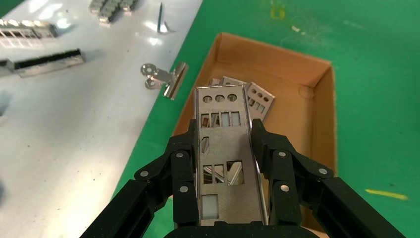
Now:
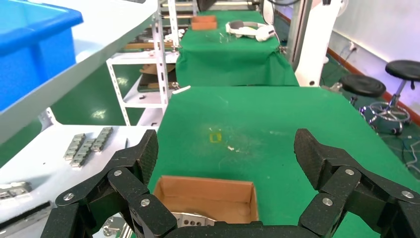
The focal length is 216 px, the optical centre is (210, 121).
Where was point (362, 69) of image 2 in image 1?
out of view
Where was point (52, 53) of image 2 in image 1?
out of view
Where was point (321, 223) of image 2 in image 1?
on the gripper
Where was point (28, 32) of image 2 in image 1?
out of view
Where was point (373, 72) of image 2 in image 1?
out of view
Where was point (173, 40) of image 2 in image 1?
out of view
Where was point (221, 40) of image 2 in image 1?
out of view
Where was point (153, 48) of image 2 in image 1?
out of view
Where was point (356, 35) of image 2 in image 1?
out of view
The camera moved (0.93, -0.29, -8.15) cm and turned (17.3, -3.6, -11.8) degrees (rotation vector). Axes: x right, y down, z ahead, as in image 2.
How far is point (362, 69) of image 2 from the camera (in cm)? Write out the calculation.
In image 1: out of view, so can't triangulate
Depth: about 252.7 cm
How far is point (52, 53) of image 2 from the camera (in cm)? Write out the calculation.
In image 1: out of view, so can't triangulate
Depth: about 22.2 cm
